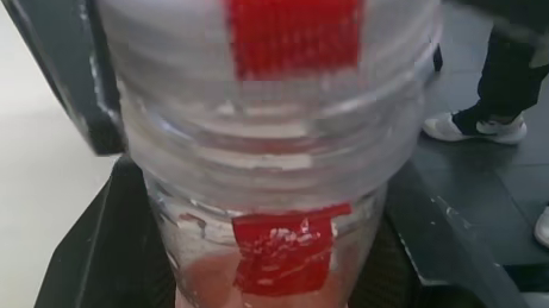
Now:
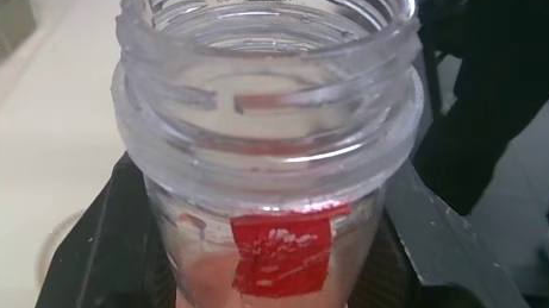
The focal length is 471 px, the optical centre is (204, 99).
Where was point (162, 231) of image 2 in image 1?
on the gripper
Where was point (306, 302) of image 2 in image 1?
on the gripper
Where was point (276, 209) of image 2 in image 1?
moved
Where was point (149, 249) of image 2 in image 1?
on the gripper
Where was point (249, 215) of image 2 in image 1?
moved
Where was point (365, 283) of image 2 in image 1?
on the gripper
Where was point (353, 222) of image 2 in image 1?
on the gripper
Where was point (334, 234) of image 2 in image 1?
on the gripper
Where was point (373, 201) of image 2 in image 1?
on the gripper
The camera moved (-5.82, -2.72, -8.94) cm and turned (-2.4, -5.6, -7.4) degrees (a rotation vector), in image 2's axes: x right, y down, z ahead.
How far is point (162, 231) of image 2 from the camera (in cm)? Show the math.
In image 1: it moves with the camera, so can't triangulate
Depth ≈ 6.5 cm
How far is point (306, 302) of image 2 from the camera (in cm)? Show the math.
In image 1: it moves with the camera, so can't triangulate
Depth ≈ 6.3 cm
